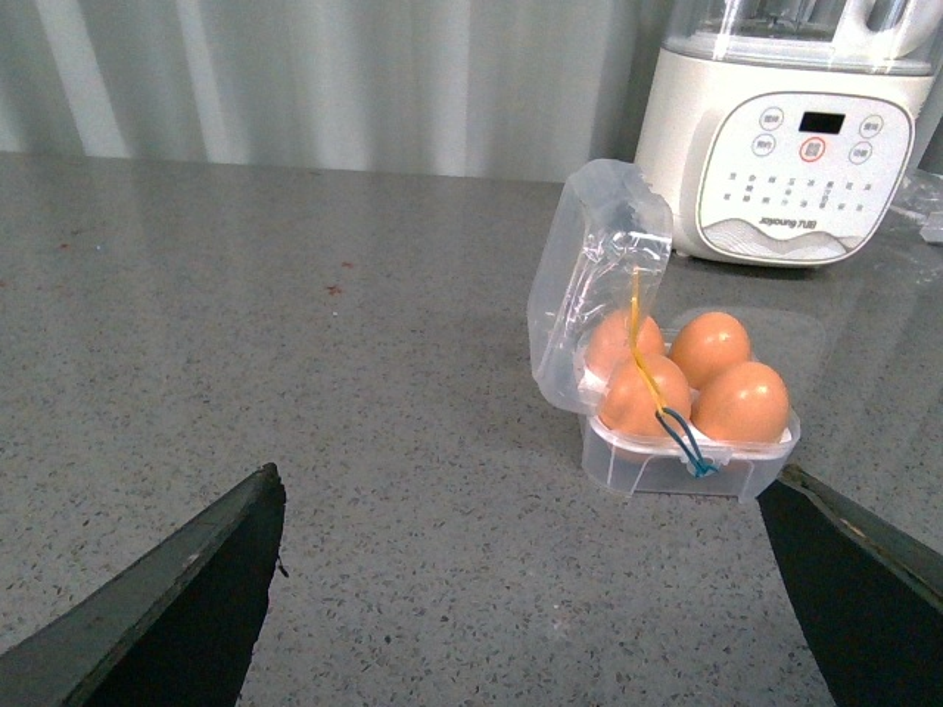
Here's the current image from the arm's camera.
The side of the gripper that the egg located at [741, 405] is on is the right.
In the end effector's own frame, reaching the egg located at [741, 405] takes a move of 110 mm right, 76 mm down and 135 mm forward.
